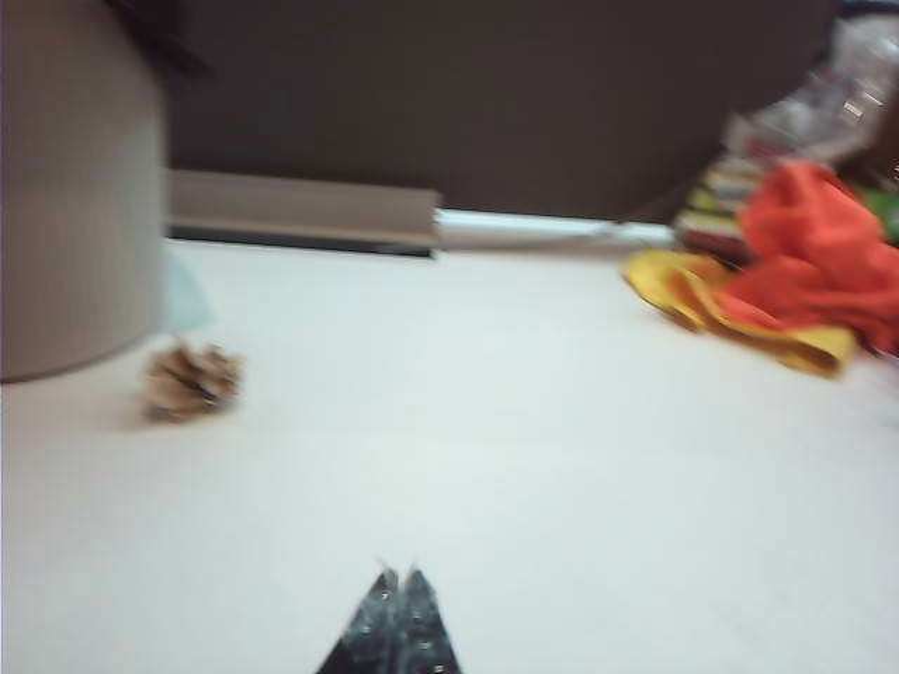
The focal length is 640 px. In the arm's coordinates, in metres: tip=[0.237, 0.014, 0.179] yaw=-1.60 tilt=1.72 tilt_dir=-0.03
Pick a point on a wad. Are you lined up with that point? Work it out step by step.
Wad: at (188, 379)
Where the gripper would land, going straight down: below the picture
Gap right in the picture ≈ -0.167 m
Gap up in the picture ≈ 0.289 m
Picture right, in the arm's axes = (cos(yaw), sin(yaw)) = (cos(-1.60), sin(-1.60)) = (-0.029, -1.000)
Picture up, in the arm's axes = (-sin(yaw), cos(yaw)) = (1.000, -0.029)
Move = gap right × picture right + gap up × picture up = -0.167 × (-0.029, -1.000) + 0.289 × (1.000, -0.029) = (0.294, 0.159) m
Target = tip + move = (0.237, 0.014) + (0.294, 0.159) = (0.531, 0.173) m
Length of the move = √(0.294² + 0.159²) = 0.334 m
Lined up (within 0.02 m)? 0.334 ≥ 0.02, so no
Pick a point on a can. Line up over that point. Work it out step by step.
Can: at (62, 212)
Where the gripper would land, going straight down: below the picture
Gap right in the picture ≈ -0.245 m
Gap up in the picture ≈ 0.322 m
Picture right, in the arm's axes = (cos(yaw), sin(yaw)) = (cos(-1.60), sin(-1.60)) = (-0.029, -1.000)
Picture up, in the arm's axes = (-sin(yaw), cos(yaw)) = (1.000, -0.029)
Move = gap right × picture right + gap up × picture up = -0.245 × (-0.029, -1.000) + 0.322 × (1.000, -0.029) = (0.329, 0.236) m
Target = tip + move = (0.237, 0.014) + (0.329, 0.236) = (0.566, 0.250) m
Length of the move = √(0.329² + 0.236²) = 0.405 m
Already lined up (within 0.02 m)? 0.405 ≥ 0.02, so no
